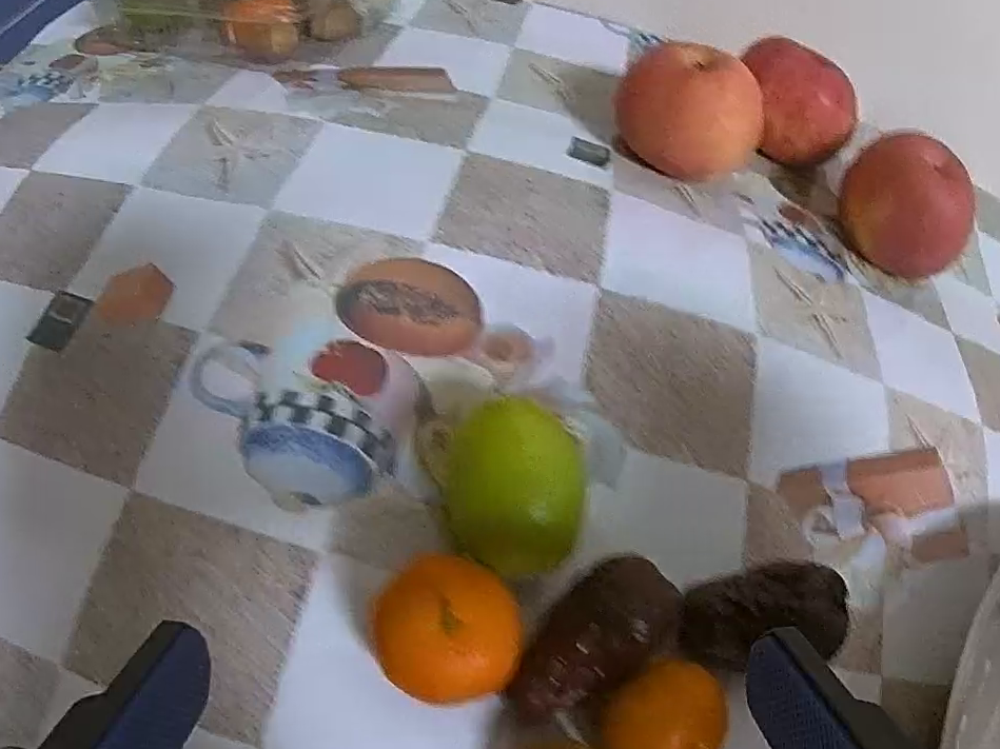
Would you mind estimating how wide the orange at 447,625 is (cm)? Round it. 4 centimetres.
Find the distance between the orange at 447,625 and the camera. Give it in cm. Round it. 15 centimetres.
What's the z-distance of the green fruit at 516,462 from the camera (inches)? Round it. 7 inches.
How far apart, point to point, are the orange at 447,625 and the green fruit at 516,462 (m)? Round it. 0.05 metres.
